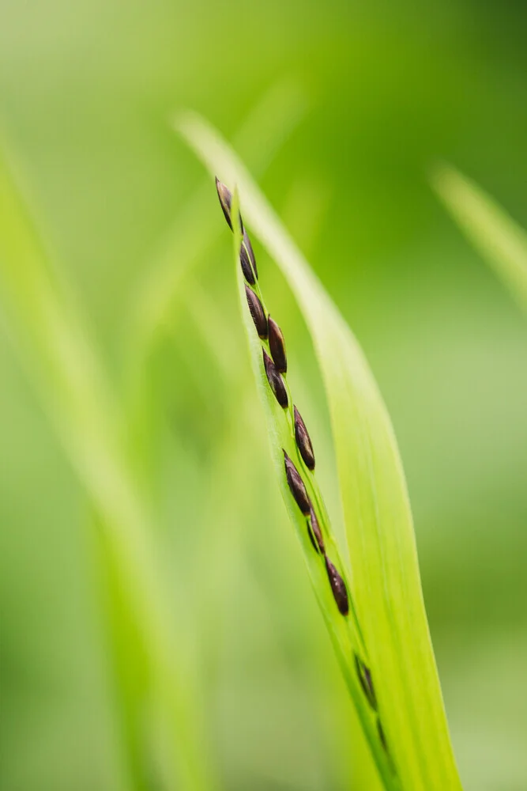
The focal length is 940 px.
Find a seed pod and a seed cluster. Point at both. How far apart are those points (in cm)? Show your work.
Seed pod: at (296, 486), depth: about 8.3 cm
Seed cluster: at (303, 435), depth: about 8.7 cm
Gap across the image: about 0.4 cm
Depth gap = 8.7 - 8.3 = 0.4 cm
Total distance = sqrt(gap across the image^2 + depth gap^2) = sqrt(0.4^2 + 0.4^2) = 0.6 cm
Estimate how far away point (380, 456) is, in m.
0.090
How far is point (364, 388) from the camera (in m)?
0.092
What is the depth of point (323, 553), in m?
0.085
